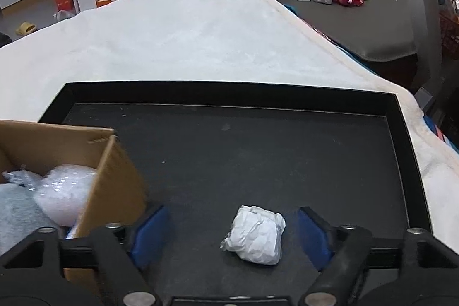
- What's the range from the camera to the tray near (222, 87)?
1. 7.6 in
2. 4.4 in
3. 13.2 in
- 3. 13.2 in
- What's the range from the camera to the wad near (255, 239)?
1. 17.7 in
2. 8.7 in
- 2. 8.7 in
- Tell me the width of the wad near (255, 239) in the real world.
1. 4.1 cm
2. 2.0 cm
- 1. 4.1 cm
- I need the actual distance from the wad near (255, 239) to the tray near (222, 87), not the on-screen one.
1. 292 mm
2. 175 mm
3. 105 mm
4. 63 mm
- 2. 175 mm
